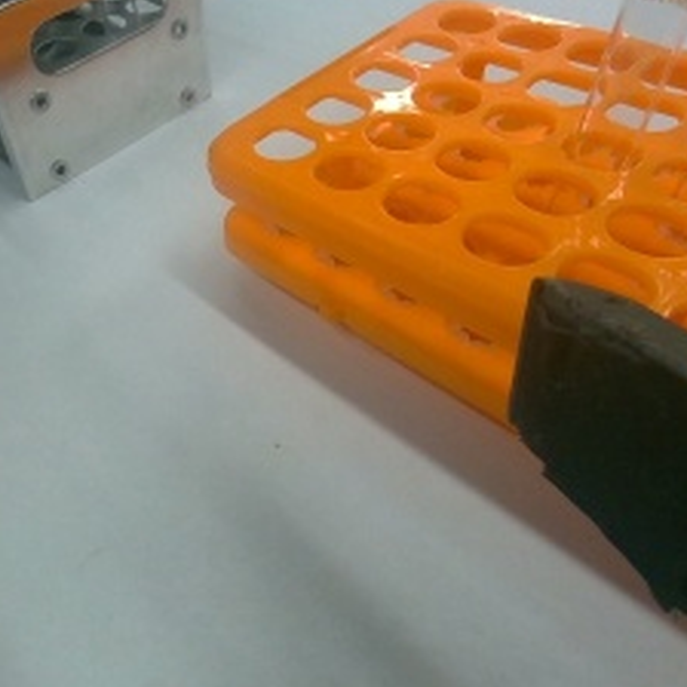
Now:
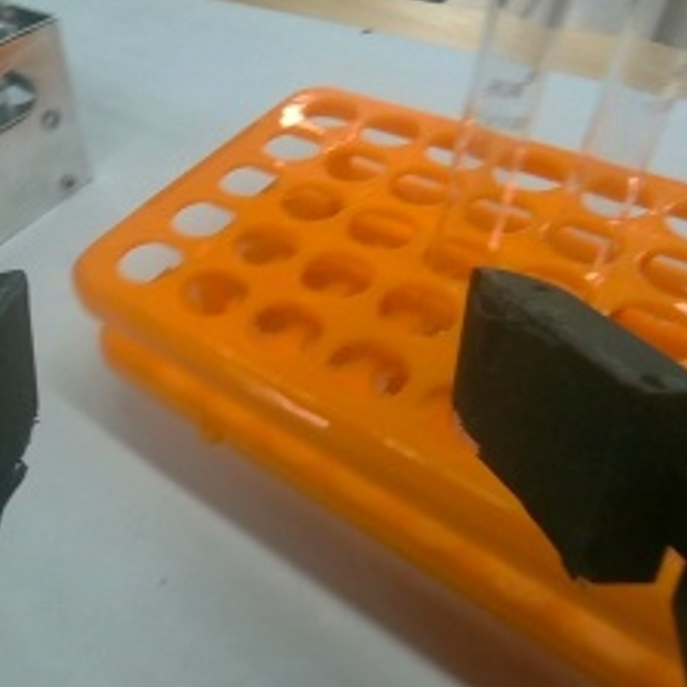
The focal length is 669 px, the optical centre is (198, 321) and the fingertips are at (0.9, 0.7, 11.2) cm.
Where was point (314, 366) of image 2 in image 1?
[450, 235]
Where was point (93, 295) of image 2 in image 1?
[228, 172]
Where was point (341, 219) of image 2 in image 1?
[477, 114]
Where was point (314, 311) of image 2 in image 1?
[451, 188]
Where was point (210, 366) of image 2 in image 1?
[343, 237]
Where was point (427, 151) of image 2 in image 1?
[570, 57]
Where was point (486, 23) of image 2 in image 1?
out of view
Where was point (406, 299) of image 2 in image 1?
[545, 181]
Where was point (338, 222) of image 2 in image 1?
[474, 116]
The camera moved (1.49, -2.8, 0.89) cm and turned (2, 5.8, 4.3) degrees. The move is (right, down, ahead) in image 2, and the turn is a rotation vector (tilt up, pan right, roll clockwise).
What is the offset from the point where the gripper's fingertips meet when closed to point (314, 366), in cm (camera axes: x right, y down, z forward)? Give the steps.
Match in image 1: (450, 235)
Lens distortion: small
Without the rotation = (450, 235) rotated by (-2, -5.8, -4.3) degrees = (368, 245)
Parallax in y = 245 - 366 = -121 px
Pixels from centre = 245 - 321 = -76 px
Depth = (focal length * move down - pixels from centre * move ahead) / parallax = (669 * (-2.8) - (-76) * 0.89) / (-121) = (-1873.2 - (-67.64)) / (-121) = -1805.56 / (-121) = 14.9 cm
Right of the camera = (x - centre x) * depth / focal length = (314 - 198) * 14.9 / 669 = 2.6 cm
Down from the camera = (y - centre y) * depth / focal length = (366 - 321) * 14.9 / 669 = 1.0 cm
From the fingertips = (right, down, depth) - fingertips = (2.6, 1.0, 14.9) - (0.9, 0.7, 11.2) = (1.7, 0.3, 3.7) cm
Between the fingers? no
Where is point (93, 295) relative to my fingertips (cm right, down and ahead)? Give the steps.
Match in image 1: (228, 172)
Lens distortion: small
Without the rotation = (228, 172) rotated by (-2, -5.8, -4.3) degrees = (150, 197)
Parallax in y = 197 - 295 = -98 px
Pixels from centre = 197 - 321 = -124 px
Depth = (focal length * move down - pixels from centre * move ahead) / parallax = (669 * (-2.8) - (-124) * 0.89) / (-98) = (-1873.2 - (-110.36)) / (-98) = -1762.84 / (-98) = 18.0 cm
Right of the camera = (x - centre x) * depth / focal length = (93 - 198) * 18.0 / 669 = -2.8 cm
Down from the camera = (y - centre y) * depth / focal length = (295 - 321) * 18.0 / 669 = -0.7 cm
From the fingertips = (right, down, depth) - fingertips = (-2.8, -0.7, 18.0) - (0.9, 0.7, 11.2) = (-3.7, -1.4, 6.8) cm
Between the fingers? no
